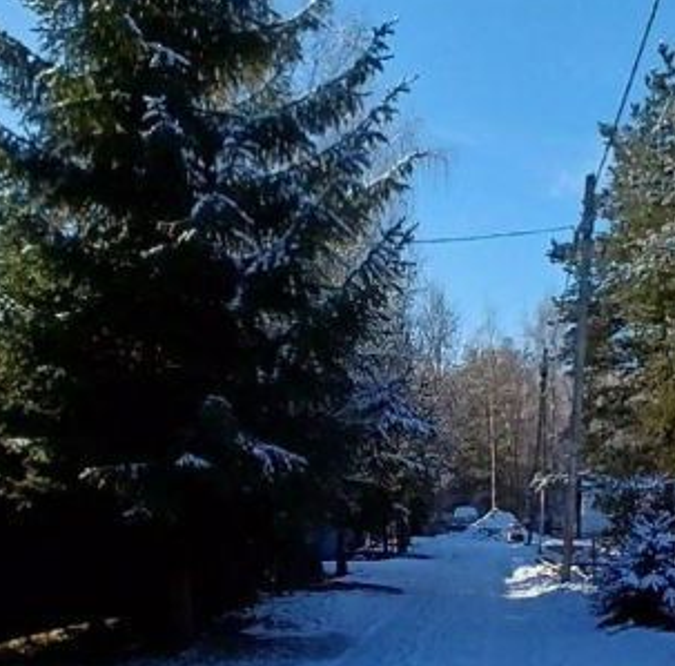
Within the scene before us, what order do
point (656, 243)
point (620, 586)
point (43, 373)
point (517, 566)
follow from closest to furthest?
point (43, 373), point (620, 586), point (656, 243), point (517, 566)

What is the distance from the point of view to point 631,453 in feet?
79.2

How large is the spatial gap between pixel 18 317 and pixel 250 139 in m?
2.66

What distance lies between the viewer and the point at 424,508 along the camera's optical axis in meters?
40.7

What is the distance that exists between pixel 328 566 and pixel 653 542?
40.4 ft

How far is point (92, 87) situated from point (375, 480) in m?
7.86

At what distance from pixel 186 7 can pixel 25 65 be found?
5.19 ft

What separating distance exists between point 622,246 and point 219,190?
13.2 m

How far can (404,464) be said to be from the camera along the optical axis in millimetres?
19867

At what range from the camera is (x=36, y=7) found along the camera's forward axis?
37.1 ft

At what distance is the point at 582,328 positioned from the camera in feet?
64.9

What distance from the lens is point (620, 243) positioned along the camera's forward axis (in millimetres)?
22600

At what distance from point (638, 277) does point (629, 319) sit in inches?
123

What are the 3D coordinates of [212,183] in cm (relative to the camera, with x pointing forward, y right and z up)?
(1089, -113, 137)

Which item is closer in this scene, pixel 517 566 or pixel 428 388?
pixel 517 566

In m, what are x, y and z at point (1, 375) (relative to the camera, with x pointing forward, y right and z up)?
(10.45, -2.86, -0.35)

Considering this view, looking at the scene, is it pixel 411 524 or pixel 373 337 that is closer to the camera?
pixel 373 337

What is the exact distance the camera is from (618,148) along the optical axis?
22875mm

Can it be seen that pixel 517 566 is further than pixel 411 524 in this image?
No

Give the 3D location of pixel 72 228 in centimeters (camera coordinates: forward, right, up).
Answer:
(1114, -243, 98)

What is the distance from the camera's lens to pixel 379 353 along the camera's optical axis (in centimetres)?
1899

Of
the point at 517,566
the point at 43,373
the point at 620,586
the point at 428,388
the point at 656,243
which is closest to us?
the point at 43,373

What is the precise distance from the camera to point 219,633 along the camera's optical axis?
12.7 metres
